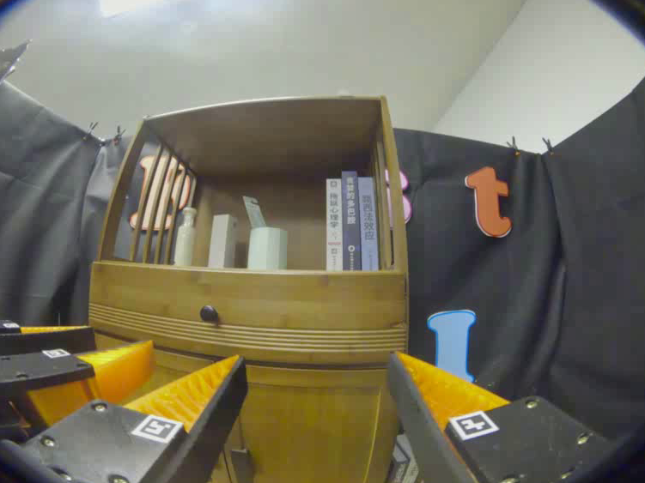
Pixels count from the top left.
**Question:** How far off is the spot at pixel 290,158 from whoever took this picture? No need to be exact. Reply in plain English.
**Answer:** The camera sees the spot at pixel 290,158 at a depth of 77 cm.

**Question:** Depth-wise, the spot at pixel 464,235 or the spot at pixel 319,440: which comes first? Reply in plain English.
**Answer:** Measured from the camera, the closer of the spot at pixel 464,235 and the spot at pixel 319,440 is the spot at pixel 319,440.

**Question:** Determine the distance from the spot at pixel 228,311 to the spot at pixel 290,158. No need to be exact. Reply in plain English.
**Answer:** The Euclidean distance from the spot at pixel 228,311 to the spot at pixel 290,158 measures 56 cm.

